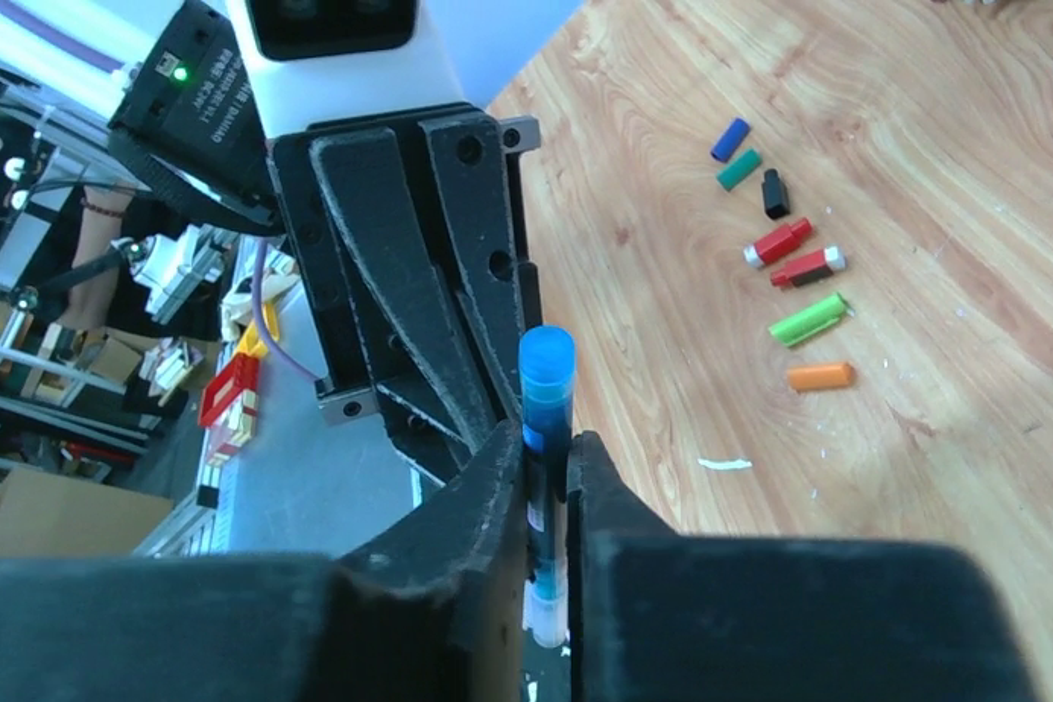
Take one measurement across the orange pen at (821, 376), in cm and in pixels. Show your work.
Actual size ≈ 3.3 cm
Opposite edges: (788, 380), (854, 373)
Apparent size = √((854 − 788)² + (380 − 373)²) = 66 px
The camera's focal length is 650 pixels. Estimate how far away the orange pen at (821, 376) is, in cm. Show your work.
Depth = focal length × actual size ÷ apparent size = 650 × 3.3 ÷ 66 = 32.5 cm
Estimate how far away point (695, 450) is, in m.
0.379
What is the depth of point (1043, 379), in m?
0.276
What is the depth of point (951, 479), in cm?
28.4
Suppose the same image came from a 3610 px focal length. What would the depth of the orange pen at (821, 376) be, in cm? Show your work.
Depth = focal length × actual size ÷ apparent size = 3610 × 3.3 ÷ 66 = 180.5 cm
